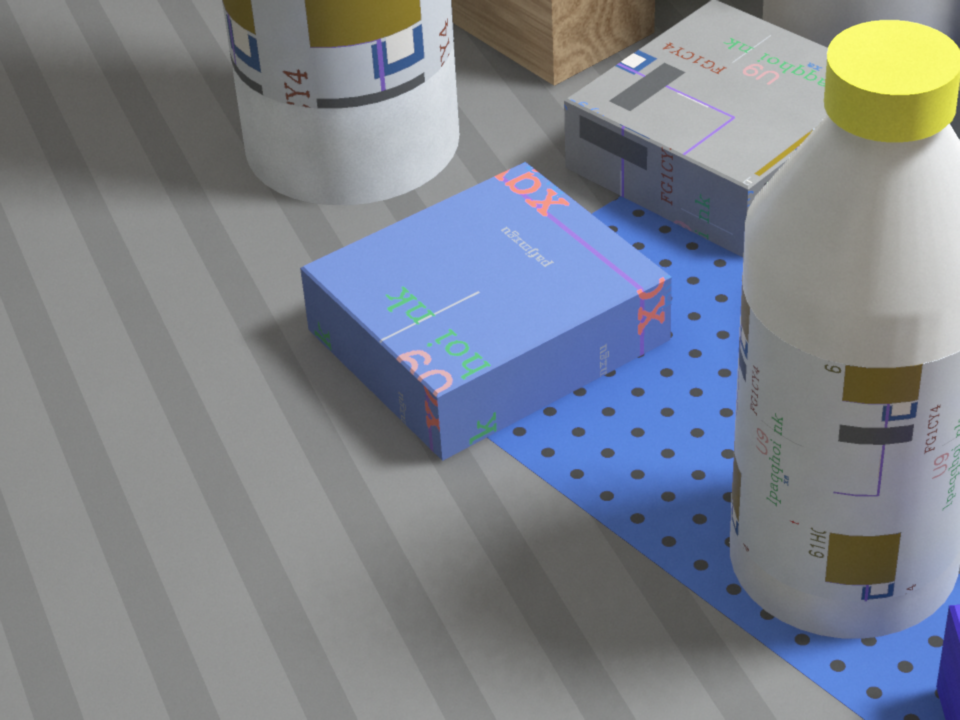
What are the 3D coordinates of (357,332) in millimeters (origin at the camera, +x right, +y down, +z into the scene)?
(-37, -8, 624)

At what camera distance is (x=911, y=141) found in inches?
18.46

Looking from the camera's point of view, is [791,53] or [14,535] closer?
[14,535]

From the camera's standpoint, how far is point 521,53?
0.759 m

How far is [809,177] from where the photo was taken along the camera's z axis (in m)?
0.483

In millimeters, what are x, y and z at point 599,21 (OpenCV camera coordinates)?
(43, -122, 750)

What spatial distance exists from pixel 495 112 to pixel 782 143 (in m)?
0.119

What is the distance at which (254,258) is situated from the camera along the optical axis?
0.688 m

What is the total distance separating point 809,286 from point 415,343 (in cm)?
16.0

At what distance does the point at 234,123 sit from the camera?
746mm

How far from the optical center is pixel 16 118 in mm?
755

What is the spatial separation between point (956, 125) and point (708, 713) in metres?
0.209

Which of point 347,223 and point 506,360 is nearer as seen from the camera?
point 506,360

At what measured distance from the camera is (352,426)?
62.6 centimetres

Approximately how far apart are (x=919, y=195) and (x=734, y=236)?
200mm

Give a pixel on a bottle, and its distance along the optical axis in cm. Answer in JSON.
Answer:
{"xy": [855, 350], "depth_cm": 48.7}

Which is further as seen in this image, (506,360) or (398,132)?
(398,132)

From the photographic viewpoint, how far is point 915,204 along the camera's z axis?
0.473 m
